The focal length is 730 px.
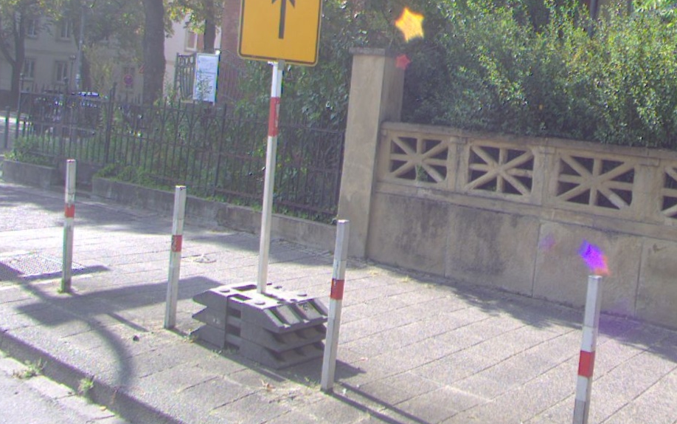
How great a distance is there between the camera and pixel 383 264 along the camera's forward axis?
7.31 m

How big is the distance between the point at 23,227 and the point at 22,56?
48270mm

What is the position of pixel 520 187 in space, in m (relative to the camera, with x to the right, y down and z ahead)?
(1.62, -0.20, 6.36)

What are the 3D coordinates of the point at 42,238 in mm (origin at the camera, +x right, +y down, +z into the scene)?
(-2835, 232, 7822)

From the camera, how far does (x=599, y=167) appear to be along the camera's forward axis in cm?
591

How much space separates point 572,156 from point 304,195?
129 inches

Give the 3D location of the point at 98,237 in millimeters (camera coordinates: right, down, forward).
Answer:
(-2375, 230, 7989)

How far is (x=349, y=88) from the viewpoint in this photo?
8025 millimetres

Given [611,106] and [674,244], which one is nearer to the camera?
[674,244]

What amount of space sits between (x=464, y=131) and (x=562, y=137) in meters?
0.93

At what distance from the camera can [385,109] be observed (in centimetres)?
731

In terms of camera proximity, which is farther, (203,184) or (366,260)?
(203,184)

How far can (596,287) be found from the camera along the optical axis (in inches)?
232

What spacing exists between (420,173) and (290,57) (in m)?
2.88

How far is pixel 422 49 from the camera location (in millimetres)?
7762

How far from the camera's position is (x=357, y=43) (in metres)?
7.56

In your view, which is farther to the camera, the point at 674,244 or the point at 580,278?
the point at 580,278

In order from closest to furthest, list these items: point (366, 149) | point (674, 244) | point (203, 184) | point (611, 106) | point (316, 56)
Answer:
point (316, 56)
point (674, 244)
point (611, 106)
point (366, 149)
point (203, 184)

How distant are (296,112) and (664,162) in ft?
14.4

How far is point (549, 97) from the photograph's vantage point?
627 cm

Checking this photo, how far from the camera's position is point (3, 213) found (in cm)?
926

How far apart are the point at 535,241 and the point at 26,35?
57.8 meters

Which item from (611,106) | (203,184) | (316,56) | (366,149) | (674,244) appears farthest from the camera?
(203,184)
